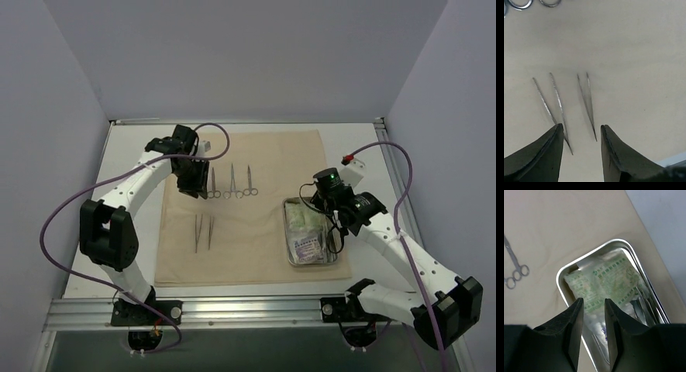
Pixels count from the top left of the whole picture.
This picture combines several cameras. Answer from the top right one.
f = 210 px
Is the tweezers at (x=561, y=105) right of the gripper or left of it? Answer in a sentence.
Compared with the jaws, the tweezers at (x=561, y=105) is off to the left.
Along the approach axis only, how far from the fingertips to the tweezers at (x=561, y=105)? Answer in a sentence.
Depth-wise, along the approach, the tweezers at (x=561, y=105) lies in front of the fingers by 88 mm.
